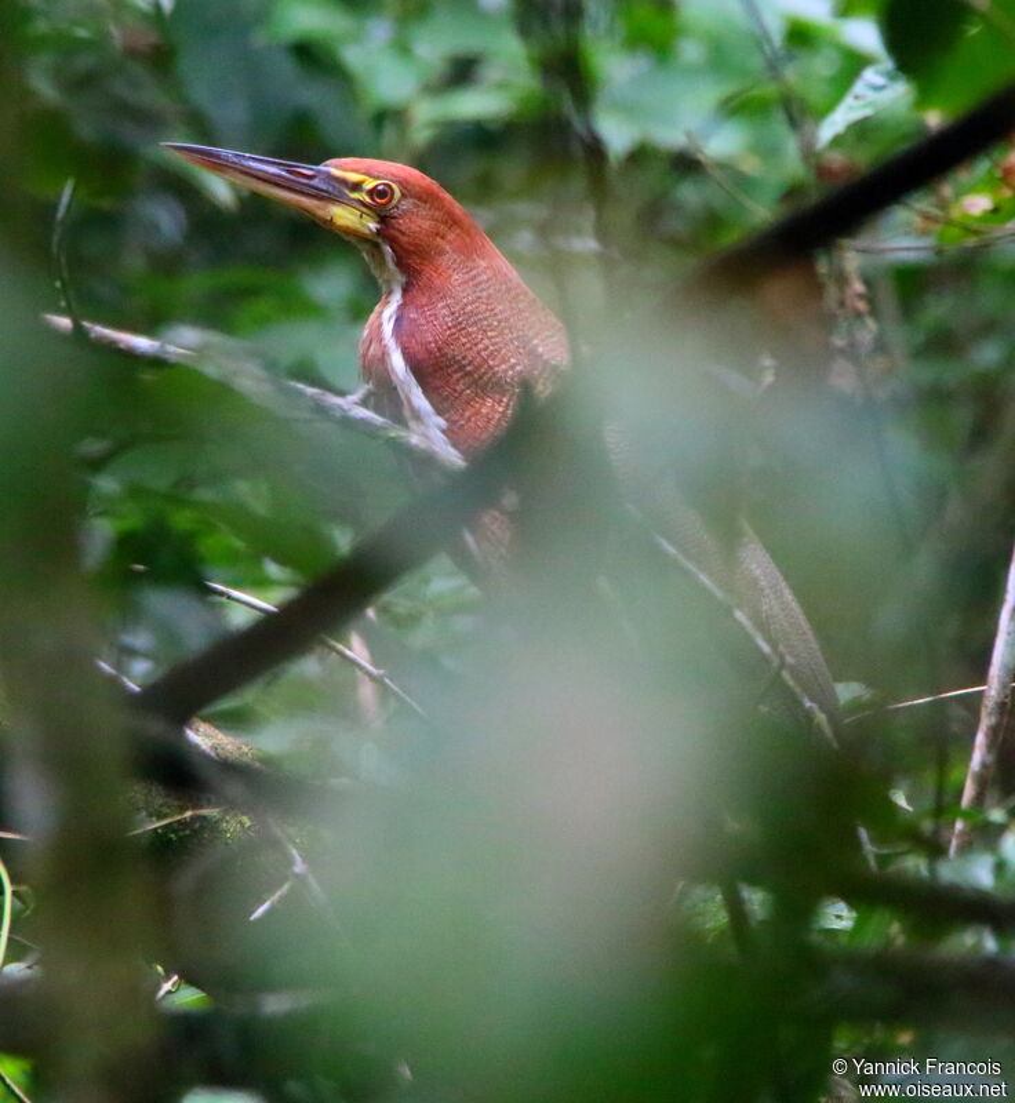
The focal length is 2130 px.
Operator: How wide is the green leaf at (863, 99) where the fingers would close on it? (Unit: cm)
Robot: 2.0 cm
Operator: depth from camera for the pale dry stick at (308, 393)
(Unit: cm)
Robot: 83.2 cm
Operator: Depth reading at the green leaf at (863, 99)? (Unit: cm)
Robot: 119.5 cm
